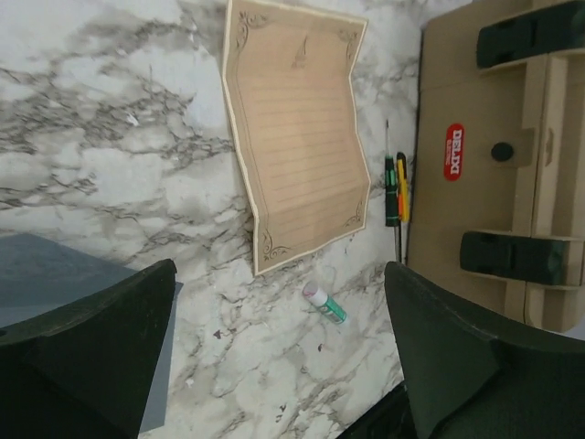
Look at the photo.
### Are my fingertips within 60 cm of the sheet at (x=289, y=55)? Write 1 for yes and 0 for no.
1

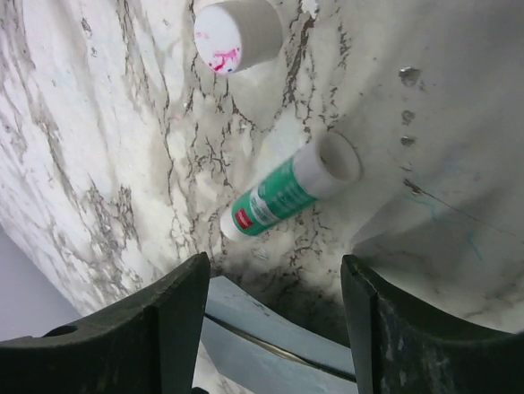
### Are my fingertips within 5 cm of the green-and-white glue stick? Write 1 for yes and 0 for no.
1

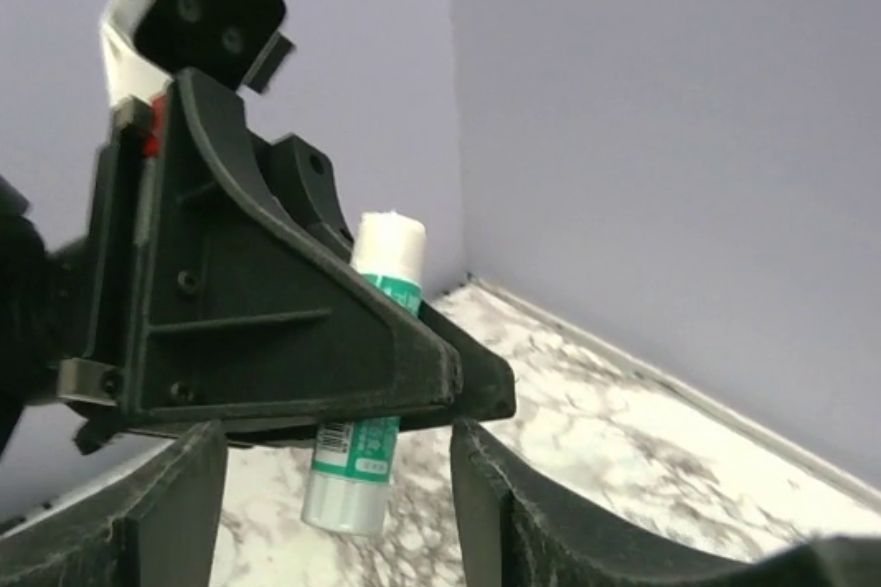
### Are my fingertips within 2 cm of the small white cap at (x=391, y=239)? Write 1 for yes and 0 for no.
0

